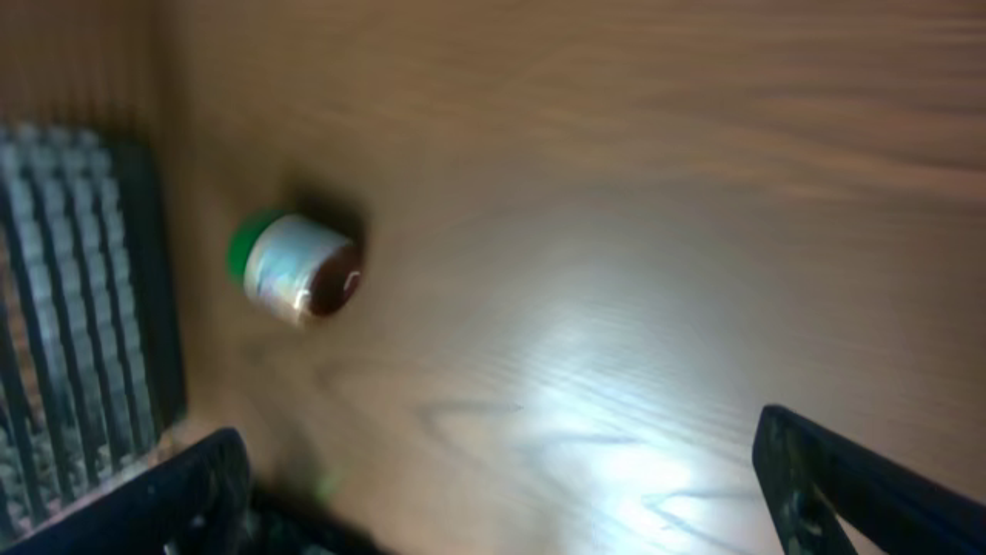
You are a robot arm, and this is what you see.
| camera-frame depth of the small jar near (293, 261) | 36.4cm |
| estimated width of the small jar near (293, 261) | 9.7cm |
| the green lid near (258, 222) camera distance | 38.1cm |
